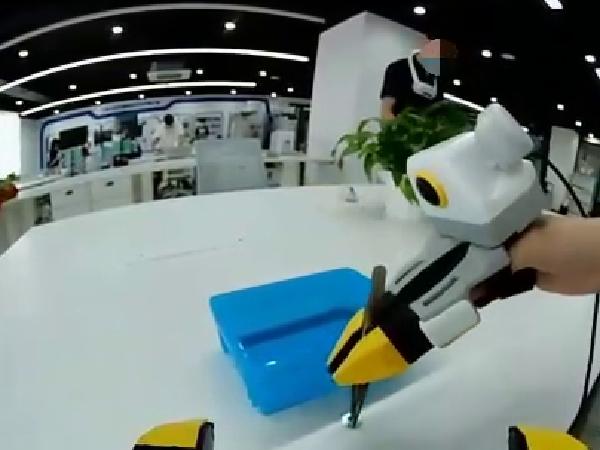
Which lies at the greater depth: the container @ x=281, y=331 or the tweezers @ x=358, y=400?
container

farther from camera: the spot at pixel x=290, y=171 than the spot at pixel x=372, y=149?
yes

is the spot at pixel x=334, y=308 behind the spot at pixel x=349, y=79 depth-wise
no

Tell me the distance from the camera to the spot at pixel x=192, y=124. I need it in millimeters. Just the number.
4725

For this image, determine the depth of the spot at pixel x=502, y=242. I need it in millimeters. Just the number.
151

